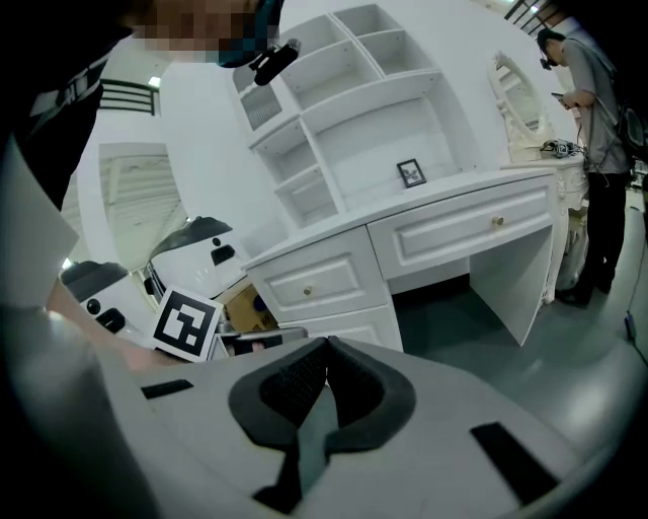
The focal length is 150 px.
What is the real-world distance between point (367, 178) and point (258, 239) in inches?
35.03

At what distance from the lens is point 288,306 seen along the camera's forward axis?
47.9 centimetres

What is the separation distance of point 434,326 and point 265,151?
4.586ft

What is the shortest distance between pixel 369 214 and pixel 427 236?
140 mm

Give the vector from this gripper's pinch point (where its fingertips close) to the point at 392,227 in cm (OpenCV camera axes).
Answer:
(14.6, -12.5, 20.4)

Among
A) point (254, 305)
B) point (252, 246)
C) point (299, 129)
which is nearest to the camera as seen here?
point (254, 305)

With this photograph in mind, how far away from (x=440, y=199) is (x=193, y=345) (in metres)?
0.446

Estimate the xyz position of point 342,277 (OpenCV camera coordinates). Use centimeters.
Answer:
(3.9, 4.1, 38.6)

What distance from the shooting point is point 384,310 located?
396 millimetres

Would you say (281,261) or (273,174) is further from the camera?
(273,174)

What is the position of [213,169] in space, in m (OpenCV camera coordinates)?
(-0.954, -0.763, 0.992)

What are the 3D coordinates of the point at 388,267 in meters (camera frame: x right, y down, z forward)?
(0.144, 0.014, 0.347)

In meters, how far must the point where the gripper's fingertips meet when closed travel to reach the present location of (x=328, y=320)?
0.373

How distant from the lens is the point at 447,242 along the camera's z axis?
294 millimetres

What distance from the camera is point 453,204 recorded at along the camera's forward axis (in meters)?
0.260

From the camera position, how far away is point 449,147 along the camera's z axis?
62.3cm

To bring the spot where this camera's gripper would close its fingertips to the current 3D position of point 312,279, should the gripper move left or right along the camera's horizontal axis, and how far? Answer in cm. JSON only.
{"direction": "left", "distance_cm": 3.3}

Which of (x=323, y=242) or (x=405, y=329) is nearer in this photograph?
(x=323, y=242)

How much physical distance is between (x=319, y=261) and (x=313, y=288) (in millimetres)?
87

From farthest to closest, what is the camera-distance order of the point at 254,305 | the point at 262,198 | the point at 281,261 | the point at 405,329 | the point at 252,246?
1. the point at 252,246
2. the point at 262,198
3. the point at 405,329
4. the point at 254,305
5. the point at 281,261

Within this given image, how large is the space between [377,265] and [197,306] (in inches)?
13.39

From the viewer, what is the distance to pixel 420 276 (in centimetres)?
95.1

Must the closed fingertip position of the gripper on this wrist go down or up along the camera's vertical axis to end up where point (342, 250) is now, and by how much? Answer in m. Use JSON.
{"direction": "up", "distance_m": 0.077}

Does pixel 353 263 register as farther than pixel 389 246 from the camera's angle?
Yes

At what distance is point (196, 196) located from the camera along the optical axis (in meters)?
1.123

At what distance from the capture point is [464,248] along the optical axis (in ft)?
0.937

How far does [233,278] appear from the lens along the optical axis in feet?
2.640
